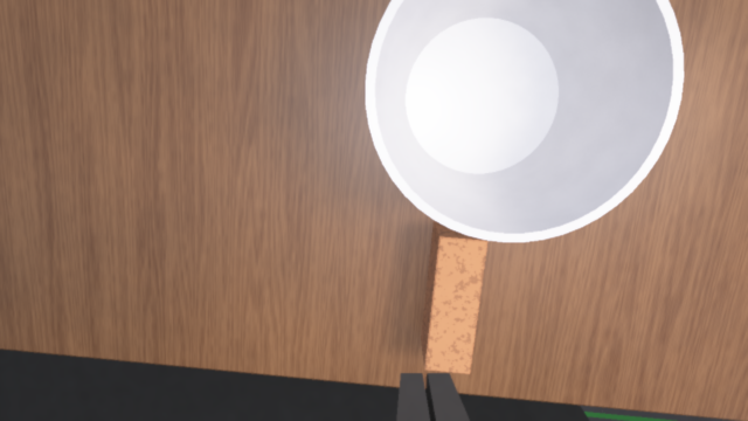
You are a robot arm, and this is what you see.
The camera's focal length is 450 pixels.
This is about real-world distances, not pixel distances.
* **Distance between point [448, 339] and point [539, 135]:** 14cm
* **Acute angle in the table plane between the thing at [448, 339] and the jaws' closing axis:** 85°
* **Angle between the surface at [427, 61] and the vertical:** 90°
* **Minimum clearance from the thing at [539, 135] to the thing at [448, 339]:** 2cm
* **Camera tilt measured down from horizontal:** 78°
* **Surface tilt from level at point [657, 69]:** 86°
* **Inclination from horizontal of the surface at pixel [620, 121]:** 81°
